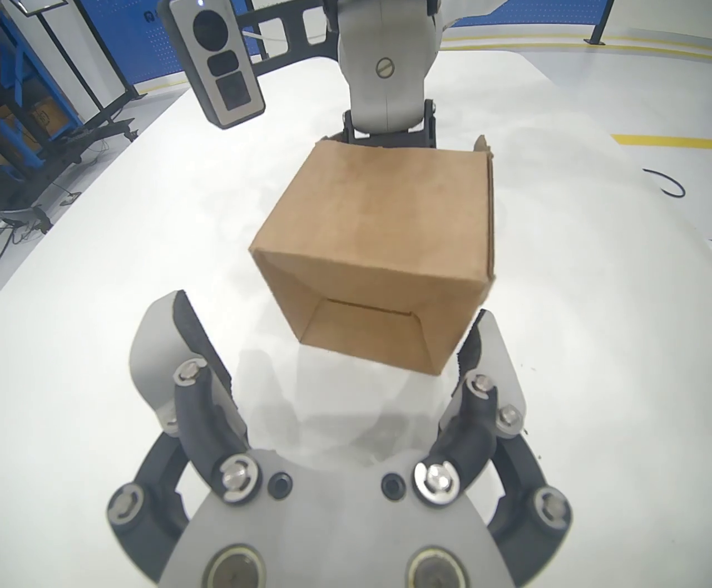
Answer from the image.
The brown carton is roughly three inches across.
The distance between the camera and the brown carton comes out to four inches.
